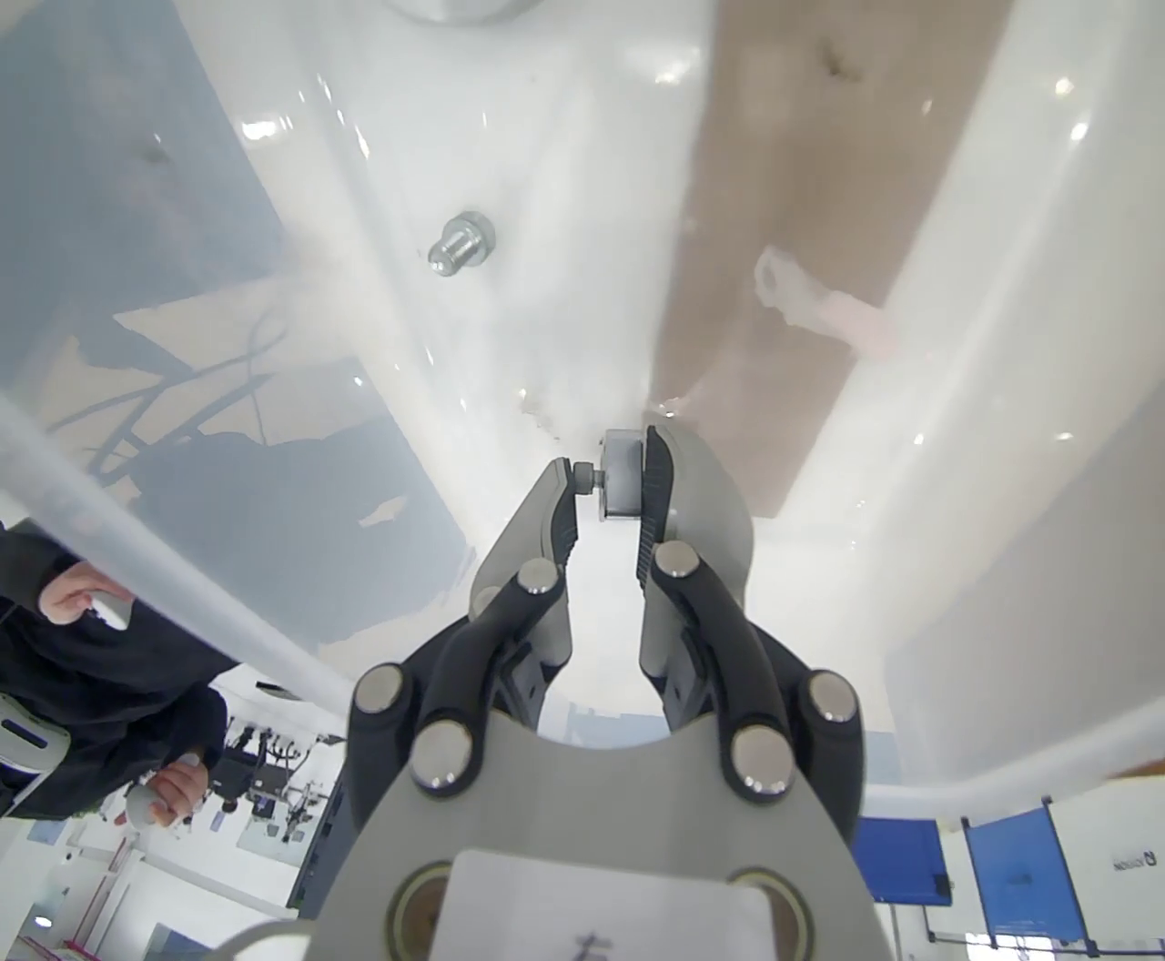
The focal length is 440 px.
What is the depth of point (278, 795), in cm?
436.8
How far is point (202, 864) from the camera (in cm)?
383.6
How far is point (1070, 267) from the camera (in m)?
0.107
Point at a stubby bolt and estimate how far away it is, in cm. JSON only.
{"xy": [467, 238], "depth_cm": 11.0}
